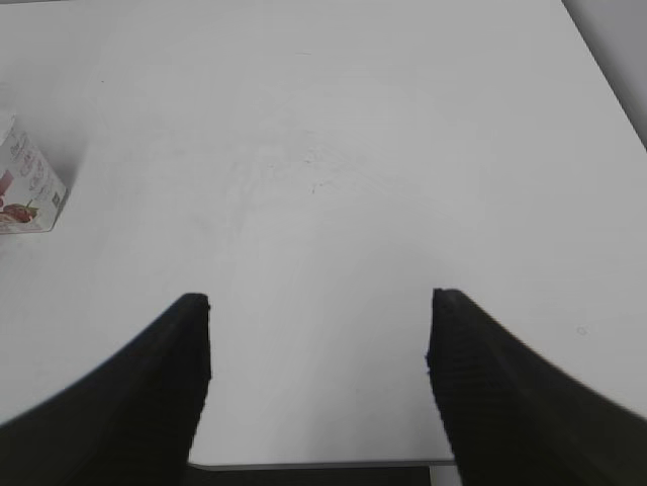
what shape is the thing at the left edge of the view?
boxy, with flat sides

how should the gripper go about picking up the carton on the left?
Move left until the whole carton is in view, then grip it gently across its sides so it doesn't get crushed.

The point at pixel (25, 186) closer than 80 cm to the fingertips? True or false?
True.

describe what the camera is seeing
A mostly bare white tabletop with a few faint marks, part of a white carton with red fruit printed on it at the left edge, and two dark gripper fingers at the bottom.

